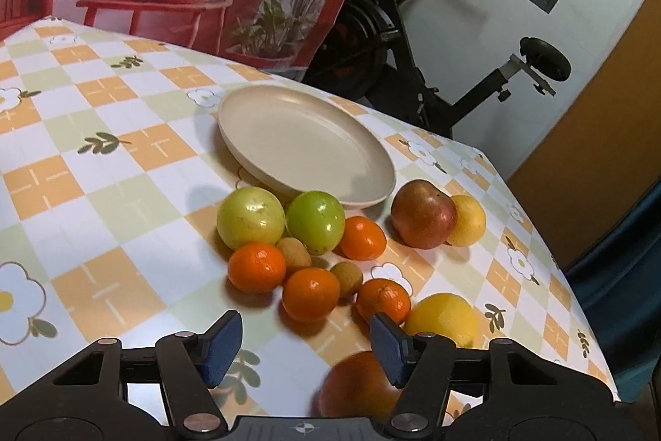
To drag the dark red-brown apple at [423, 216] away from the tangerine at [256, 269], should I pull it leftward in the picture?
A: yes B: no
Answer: B
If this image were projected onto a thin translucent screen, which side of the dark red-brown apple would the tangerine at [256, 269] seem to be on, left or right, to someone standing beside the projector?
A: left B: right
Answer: A
